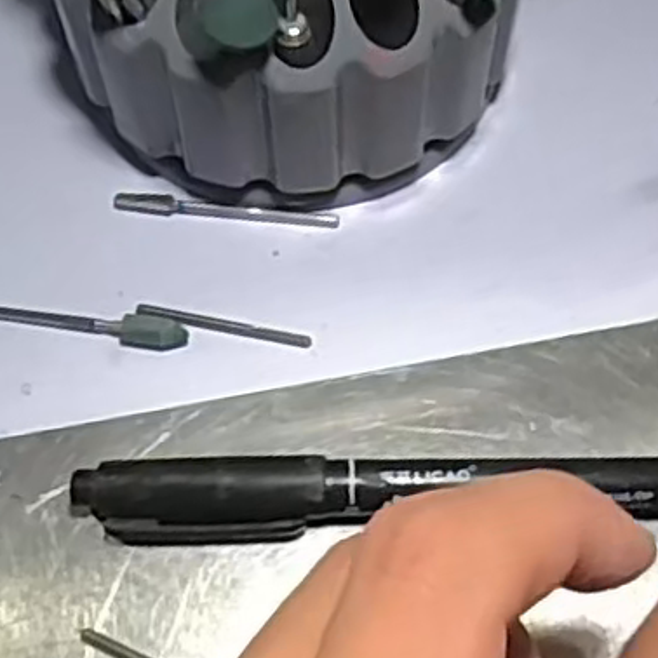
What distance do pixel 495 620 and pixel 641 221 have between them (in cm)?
13.5

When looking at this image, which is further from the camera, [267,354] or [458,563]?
[267,354]

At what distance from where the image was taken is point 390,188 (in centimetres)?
23.9

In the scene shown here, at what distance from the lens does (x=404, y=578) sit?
124mm

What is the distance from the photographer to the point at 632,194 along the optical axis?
23.9cm

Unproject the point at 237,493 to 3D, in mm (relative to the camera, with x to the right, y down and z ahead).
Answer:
(-17, 30, 194)

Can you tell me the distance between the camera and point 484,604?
0.124 metres

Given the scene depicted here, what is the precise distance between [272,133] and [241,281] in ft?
0.110

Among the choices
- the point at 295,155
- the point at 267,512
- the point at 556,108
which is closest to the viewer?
the point at 267,512

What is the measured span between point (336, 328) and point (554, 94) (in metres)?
0.085

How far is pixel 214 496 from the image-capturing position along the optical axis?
194 millimetres

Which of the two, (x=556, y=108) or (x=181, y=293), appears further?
(x=556, y=108)

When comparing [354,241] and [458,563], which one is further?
[354,241]

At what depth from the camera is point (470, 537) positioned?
12.8 centimetres

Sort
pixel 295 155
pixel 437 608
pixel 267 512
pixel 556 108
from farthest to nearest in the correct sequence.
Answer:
1. pixel 556 108
2. pixel 295 155
3. pixel 267 512
4. pixel 437 608

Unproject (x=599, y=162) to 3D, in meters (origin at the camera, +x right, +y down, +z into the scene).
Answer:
(0.063, -0.039, 0.244)

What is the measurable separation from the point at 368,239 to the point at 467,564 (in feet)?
0.390

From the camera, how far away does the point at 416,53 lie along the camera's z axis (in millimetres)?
201

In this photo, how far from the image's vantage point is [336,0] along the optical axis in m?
0.194

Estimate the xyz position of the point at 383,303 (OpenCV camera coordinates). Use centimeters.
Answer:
(1.2, -0.5, 22.6)

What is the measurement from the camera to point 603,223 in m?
0.235

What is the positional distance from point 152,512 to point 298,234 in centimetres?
7.2

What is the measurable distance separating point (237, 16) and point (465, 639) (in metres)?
0.116
